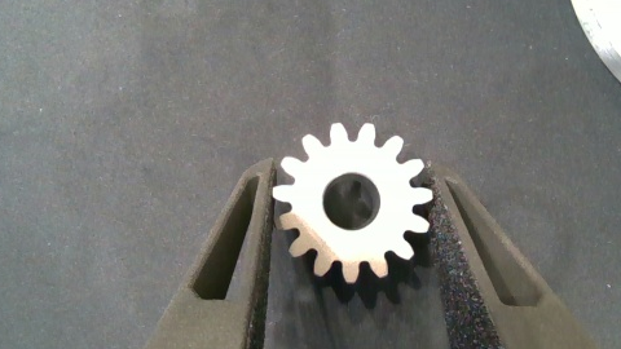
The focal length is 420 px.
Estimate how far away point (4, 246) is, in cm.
13.9
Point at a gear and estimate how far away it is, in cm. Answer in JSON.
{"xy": [352, 241], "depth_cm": 10.5}
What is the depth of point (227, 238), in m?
0.10
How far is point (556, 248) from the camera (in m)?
0.13
